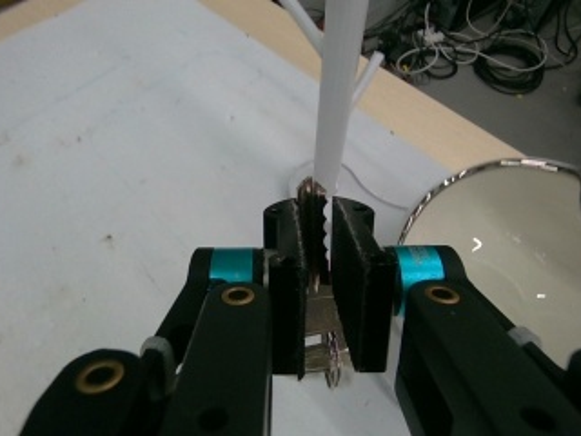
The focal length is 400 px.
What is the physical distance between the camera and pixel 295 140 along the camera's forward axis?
35.7 centimetres

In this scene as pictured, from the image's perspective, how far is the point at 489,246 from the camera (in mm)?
261

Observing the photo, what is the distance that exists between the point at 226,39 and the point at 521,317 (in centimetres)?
38.1

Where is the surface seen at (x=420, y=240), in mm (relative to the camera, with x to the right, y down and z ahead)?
(77, 13, 237)

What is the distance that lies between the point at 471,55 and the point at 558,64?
0.953 ft

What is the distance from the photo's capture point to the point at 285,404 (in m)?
0.252

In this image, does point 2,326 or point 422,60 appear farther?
point 422,60

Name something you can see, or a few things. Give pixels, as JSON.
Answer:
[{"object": "small toothed silver metal key", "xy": [311, 226]}]

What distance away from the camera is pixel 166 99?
38.4 cm

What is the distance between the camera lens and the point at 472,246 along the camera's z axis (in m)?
0.263

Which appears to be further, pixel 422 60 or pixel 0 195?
pixel 422 60

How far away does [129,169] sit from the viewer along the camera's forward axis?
0.342 meters

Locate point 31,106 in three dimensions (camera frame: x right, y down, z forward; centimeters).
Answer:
(-26.0, -11.2, 38.1)

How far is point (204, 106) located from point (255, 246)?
160 millimetres

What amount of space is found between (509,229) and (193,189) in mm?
235

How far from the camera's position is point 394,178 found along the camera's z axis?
1.094 feet

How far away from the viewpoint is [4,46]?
427 mm

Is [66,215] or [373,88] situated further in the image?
[373,88]
